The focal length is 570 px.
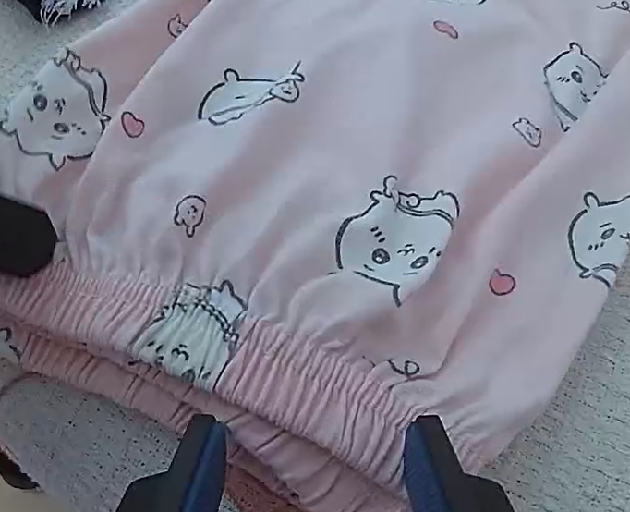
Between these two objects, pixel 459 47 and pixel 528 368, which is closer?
pixel 528 368

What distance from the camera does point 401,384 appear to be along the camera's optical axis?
0.143 meters

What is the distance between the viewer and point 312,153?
176 mm

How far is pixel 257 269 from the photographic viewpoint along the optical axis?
157 mm

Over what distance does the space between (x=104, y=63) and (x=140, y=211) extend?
70 millimetres

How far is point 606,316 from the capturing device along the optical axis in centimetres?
15.7

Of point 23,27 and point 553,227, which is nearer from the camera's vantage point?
point 553,227

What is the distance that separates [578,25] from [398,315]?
6.18 inches

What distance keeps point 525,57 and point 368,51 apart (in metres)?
0.062

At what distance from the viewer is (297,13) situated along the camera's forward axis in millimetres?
212

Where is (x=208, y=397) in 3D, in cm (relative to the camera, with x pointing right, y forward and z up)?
(-2.8, 14.3, -3.7)

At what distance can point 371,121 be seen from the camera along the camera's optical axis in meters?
0.183

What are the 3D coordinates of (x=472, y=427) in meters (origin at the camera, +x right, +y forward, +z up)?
(0.041, 0.138, -0.044)

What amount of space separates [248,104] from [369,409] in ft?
0.354

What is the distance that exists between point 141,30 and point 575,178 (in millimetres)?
168

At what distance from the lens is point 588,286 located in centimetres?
15.4

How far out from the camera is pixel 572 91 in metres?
0.192

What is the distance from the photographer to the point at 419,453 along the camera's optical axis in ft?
0.342

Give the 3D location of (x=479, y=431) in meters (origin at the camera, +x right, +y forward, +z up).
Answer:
(0.043, 0.138, -0.045)

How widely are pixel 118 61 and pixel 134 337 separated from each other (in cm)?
11.1
